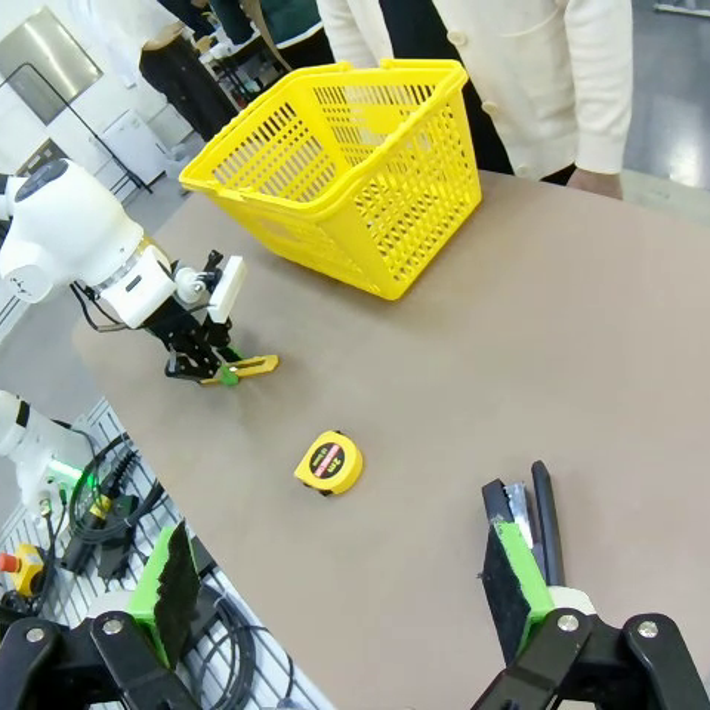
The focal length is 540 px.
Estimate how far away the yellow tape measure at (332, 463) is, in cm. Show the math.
Actual size: about 5.6 cm
Edges: (317, 488), (348, 439)
Size in pixels = sqrt((348 - 317)^2 + (488 - 439)^2) = 58 px
Depth = focal length * actual size / size in pixels = 540 * 5.6 / 58 = 52.1 cm
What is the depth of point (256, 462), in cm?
59.6
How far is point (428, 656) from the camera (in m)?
0.39
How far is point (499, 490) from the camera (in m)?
0.41
